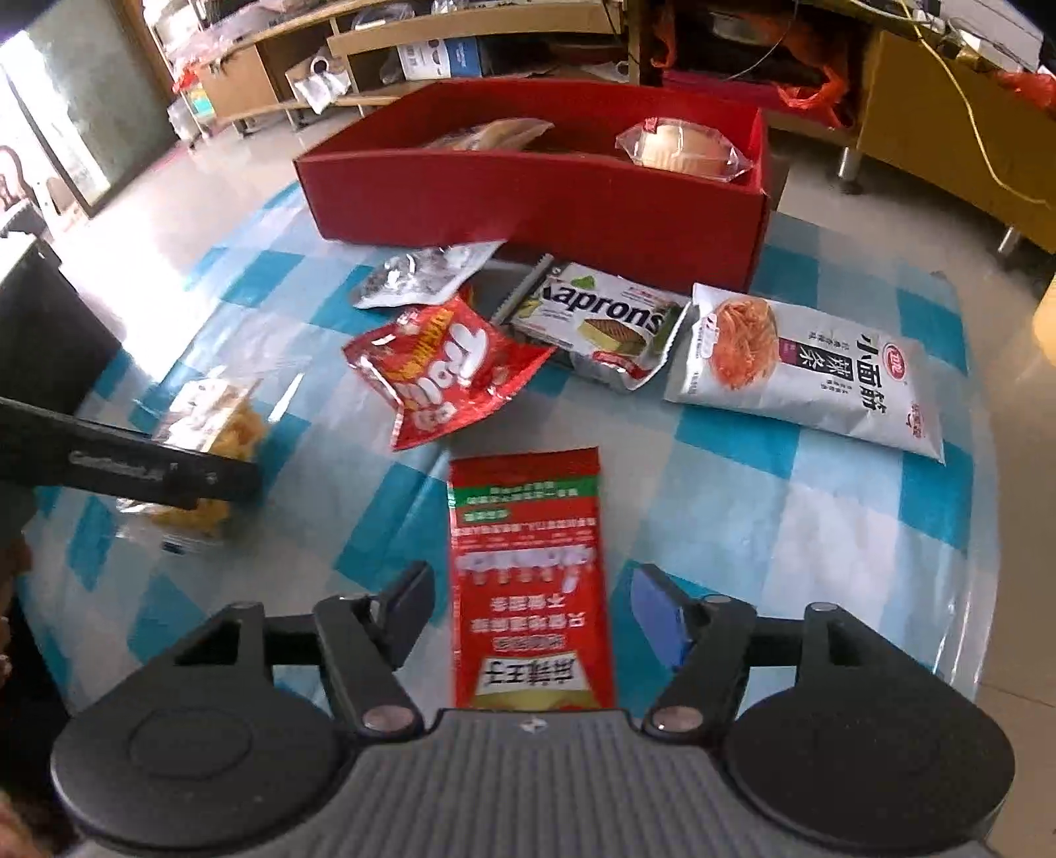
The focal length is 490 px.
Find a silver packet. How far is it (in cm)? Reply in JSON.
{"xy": [423, 274], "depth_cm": 23.8}
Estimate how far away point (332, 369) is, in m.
0.246
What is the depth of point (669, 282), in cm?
23.7
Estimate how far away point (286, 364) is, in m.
0.253
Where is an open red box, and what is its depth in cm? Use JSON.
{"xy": [528, 205], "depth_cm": 22.9}
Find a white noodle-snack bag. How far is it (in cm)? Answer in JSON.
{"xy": [806, 377], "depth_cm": 18.7}
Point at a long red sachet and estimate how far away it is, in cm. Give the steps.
Location: (528, 575)
Edges: (452, 587), (604, 577)
Span in pixels = √((604 − 452)² + (587 − 577)²) = 152 px
True span ≈ 5.2 cm
Distance from the camera = focal length × true span ÷ span in pixels = 490 × 5.2 ÷ 152 = 16.8 cm
